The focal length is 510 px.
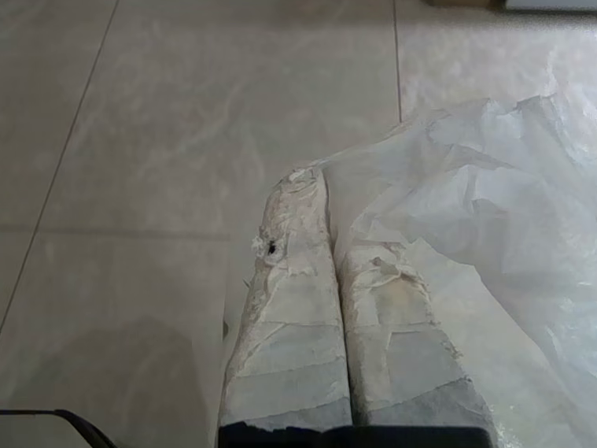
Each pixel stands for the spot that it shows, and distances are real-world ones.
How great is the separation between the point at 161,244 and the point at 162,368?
0.649ft

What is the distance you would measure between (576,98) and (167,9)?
848 mm

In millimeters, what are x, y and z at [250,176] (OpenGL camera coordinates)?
(-85, 81, -872)

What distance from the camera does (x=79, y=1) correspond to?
111.3cm

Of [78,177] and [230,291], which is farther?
[78,177]

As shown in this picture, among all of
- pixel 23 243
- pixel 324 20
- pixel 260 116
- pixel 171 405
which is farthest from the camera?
pixel 324 20

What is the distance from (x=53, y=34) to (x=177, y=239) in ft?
1.966

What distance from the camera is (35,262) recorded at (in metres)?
0.799

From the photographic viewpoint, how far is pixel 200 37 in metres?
1.043

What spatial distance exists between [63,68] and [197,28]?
0.287 metres

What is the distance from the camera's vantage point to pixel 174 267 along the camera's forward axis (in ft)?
2.601

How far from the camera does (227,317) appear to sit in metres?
0.742

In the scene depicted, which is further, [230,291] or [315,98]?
[315,98]

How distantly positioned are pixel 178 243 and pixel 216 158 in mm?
174

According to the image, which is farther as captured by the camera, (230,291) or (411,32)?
(411,32)

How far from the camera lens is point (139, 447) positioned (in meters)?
0.667

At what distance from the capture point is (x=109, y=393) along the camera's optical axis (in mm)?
701

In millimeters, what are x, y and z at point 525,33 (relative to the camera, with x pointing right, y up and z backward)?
(454, 384, -1027)

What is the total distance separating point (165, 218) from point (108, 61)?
410mm

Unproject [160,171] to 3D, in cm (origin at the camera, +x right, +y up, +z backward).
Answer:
(-24.4, 9.2, -88.1)

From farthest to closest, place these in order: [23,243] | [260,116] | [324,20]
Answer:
1. [324,20]
2. [260,116]
3. [23,243]

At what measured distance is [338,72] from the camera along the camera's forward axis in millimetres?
987

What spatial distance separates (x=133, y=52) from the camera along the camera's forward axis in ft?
3.370
